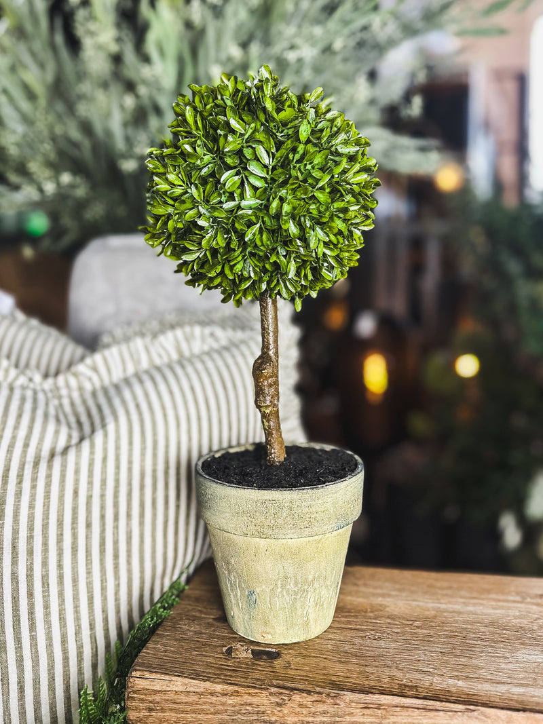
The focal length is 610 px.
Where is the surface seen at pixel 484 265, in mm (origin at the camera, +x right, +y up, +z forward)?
(796, 361, 2273)

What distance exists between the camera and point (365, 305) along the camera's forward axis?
3.71 meters

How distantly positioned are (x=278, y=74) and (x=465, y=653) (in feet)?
3.89

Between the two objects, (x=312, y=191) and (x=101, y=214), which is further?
(x=101, y=214)

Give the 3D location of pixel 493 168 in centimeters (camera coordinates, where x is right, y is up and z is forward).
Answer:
(140, 122, 384)

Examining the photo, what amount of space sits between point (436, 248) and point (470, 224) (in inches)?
63.9

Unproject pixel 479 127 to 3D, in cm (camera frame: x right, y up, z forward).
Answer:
(129, 145, 375)

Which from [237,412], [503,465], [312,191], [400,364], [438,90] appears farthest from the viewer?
[438,90]

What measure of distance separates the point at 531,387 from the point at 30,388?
1.68 m

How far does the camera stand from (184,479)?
30.0 inches

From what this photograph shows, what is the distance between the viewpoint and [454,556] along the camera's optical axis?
2.37m

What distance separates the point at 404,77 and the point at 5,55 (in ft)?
3.31

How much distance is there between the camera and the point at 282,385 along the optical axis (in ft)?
3.19

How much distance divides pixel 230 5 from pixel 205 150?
0.93 meters

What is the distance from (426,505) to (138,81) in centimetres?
173

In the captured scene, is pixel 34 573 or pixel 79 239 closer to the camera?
pixel 34 573

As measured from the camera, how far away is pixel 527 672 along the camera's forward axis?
0.56 m

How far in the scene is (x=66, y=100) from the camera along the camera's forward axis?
1560 mm

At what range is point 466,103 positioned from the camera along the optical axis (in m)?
3.58

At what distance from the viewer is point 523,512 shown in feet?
5.99

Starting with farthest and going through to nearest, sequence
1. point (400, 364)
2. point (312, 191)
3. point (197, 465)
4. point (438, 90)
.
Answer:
point (438, 90), point (400, 364), point (197, 465), point (312, 191)

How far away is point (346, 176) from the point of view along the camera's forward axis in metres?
0.56
